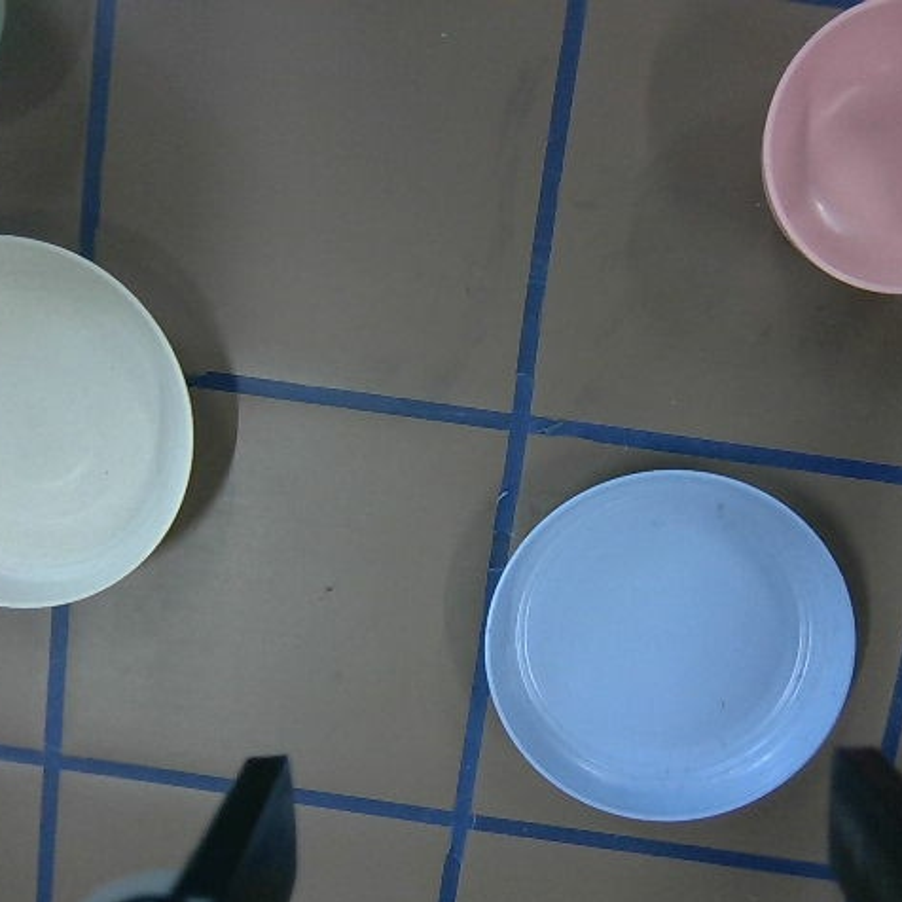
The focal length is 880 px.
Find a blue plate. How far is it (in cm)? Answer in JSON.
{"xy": [671, 647], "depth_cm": 50.3}
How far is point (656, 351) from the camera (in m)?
0.481
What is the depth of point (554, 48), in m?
0.459
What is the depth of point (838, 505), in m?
0.491
